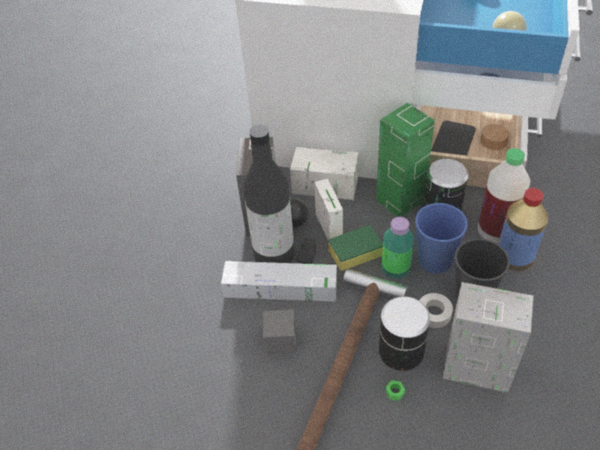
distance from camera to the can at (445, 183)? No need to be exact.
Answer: The distance between the camera and the can at (445, 183) comes out to 121 centimetres.
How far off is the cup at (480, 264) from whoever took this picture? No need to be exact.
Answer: Seen from the camera, the cup at (480, 264) lies at a depth of 117 centimetres.
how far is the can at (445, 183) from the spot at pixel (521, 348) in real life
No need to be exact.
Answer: Between the spot at pixel (521, 348) and the can at (445, 183), the distance is 36 centimetres.
